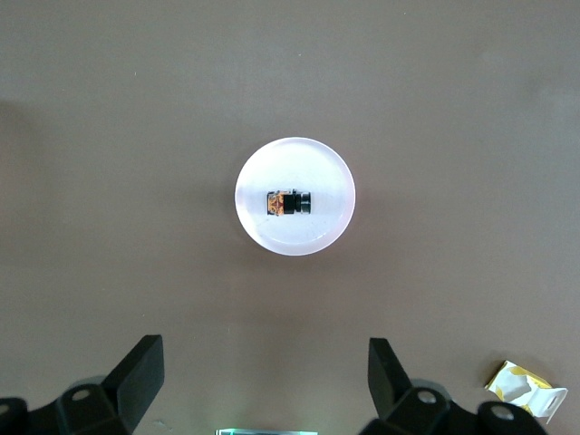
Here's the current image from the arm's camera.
Query: which of the spot at pixel (336, 140) and the spot at pixel (376, 376) does the camera see from farther away
Result: The spot at pixel (336, 140)
Query: which of the spot at pixel (391, 381) and the spot at pixel (83, 298) does the camera see from farther away
Result: The spot at pixel (83, 298)
Query: What depth would a depth sensor at the camera report for the plate near (299, 163)?
Result: 21.4 inches
Query: What's the as-the-crow-flies distance from the plate near (299, 163) to the spot at pixel (336, 140)?
Result: 2.6 inches
